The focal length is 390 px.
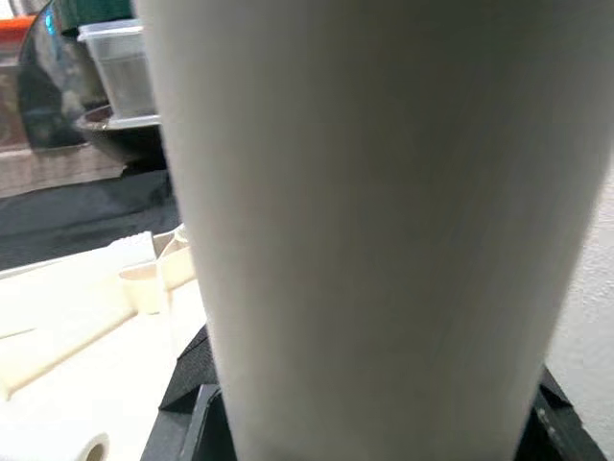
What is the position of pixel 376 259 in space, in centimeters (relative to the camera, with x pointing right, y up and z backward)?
(0.8, -0.4, -4.8)

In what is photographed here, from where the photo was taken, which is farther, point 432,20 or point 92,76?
point 92,76

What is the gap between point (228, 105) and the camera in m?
0.044

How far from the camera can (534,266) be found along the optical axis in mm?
50

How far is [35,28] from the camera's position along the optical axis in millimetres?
601

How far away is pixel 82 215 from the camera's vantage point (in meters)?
0.560

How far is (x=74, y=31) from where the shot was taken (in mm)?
593

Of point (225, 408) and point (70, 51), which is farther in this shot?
point (70, 51)

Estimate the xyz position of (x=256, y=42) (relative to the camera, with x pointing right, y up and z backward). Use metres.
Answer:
(-0.005, 0.019, -0.040)

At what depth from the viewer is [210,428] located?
0.205 ft

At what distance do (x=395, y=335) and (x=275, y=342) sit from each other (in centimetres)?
1.7

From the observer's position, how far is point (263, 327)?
0.056 meters

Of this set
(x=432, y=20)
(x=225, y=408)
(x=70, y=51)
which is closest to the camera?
(x=432, y=20)

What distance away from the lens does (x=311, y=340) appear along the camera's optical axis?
0.055m

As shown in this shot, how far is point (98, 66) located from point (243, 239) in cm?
67.7

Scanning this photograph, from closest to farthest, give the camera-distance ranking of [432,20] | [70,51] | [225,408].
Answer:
[432,20] < [225,408] < [70,51]

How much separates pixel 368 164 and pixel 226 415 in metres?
0.051

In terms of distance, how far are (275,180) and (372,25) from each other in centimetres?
1.9

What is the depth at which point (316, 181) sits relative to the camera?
0.045m

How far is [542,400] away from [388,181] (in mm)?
50

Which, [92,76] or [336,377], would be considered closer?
[336,377]

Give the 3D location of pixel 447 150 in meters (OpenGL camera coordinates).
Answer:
(0.015, 0.008, -0.042)
